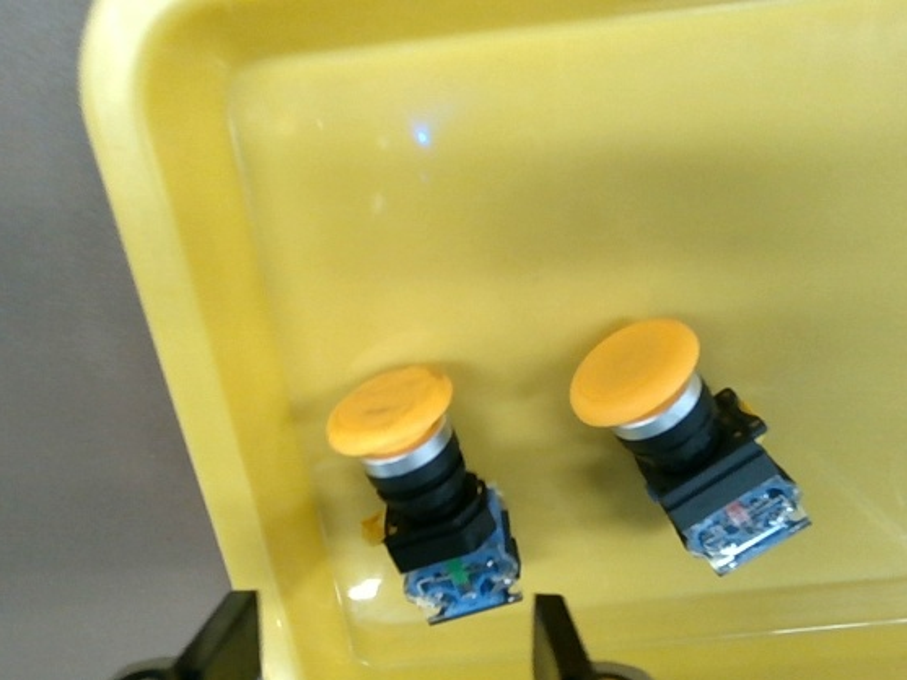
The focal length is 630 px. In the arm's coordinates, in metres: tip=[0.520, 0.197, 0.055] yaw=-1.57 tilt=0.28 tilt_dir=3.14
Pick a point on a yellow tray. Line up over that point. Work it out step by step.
Yellow tray: pixel (570, 196)
Spot straight below the gripper: (407, 549)
Offset right in the image ≈ 0.048 m
Offset up in the image ≈ 0.101 m
Image right, in the arm's axes = (cos(yaw), sin(yaw)) = (cos(-1.57), sin(-1.57)) = (0.001, -1.000)
Image up, in the arm's axes = (-sin(yaw), cos(yaw)) = (1.000, 0.001)
Move = offset right × image right + offset up × image up = 0.048 × (0.001, -1.000) + 0.101 × (1.000, 0.001) = (0.101, -0.048) m
New position = tip + move = (0.520, 0.197) + (0.101, -0.048) = (0.621, 0.149) m
Distance to move = √(0.101² + (-0.048)²) = 0.112 m
Already lined up (within 0.02 m)? 0.112 ≥ 0.02, so no
